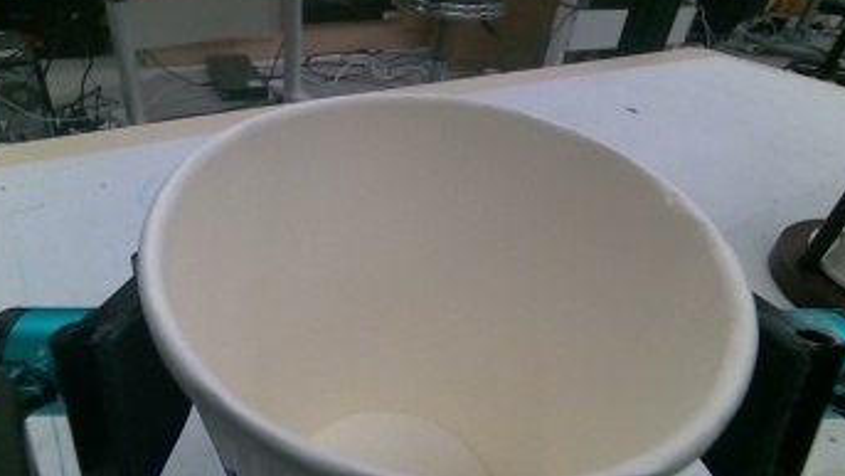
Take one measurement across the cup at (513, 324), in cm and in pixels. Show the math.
Actual size ≈ 7.0 cm
Edge pixels: (151, 324), (755, 324)
Apparent size = 755 − 151 = 604 px
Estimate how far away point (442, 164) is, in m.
0.103
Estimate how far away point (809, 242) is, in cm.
23.7
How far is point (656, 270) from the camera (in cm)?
8.1
